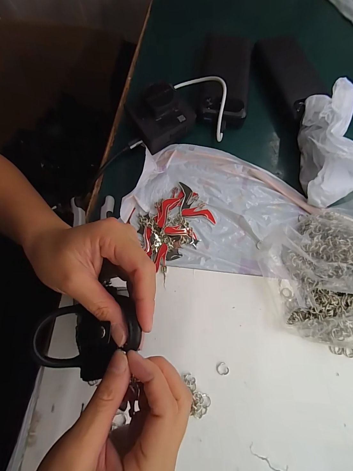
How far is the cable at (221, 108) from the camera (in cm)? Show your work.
Opposite edges: (175, 84), (221, 140)
Real size ≈ 9.8 cm
Size in the image = √((221 − 175)² + (140 − 84)²) = 72 px
Focal length ≈ 240 px
Distance = focal length × real size / size in the image = 240 × 9.8 / 72 = 32.7 cm
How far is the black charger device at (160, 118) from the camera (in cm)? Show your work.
Opposite edges: (144, 89), (179, 140)
Real size ≈ 8.6 cm
Size in the image = √((179 − 144)² + (140 − 89)²) = 62 px
Distance = focal length × real size / size in the image = 240 × 8.6 / 62 = 33.3 cm
